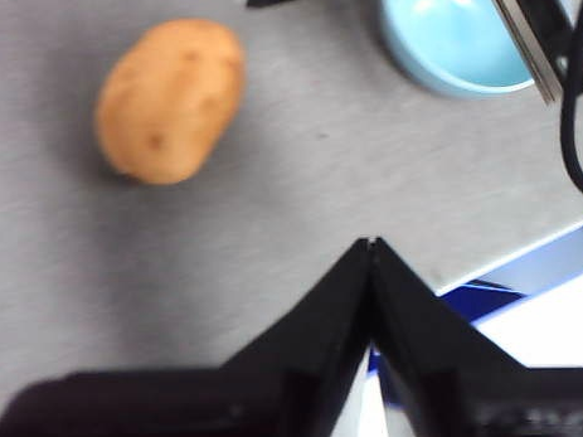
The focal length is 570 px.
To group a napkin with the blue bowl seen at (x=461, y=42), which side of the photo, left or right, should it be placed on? Right.
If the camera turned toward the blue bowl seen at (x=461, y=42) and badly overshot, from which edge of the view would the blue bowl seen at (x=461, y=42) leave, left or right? Left.
